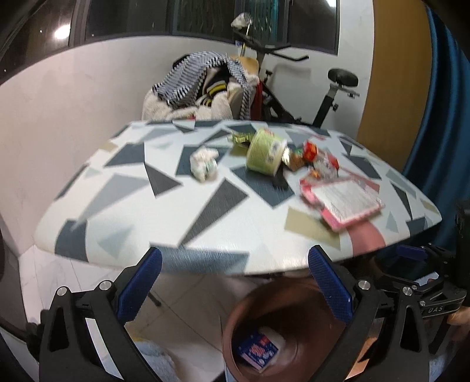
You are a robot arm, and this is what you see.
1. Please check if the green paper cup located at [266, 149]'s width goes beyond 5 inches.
No.
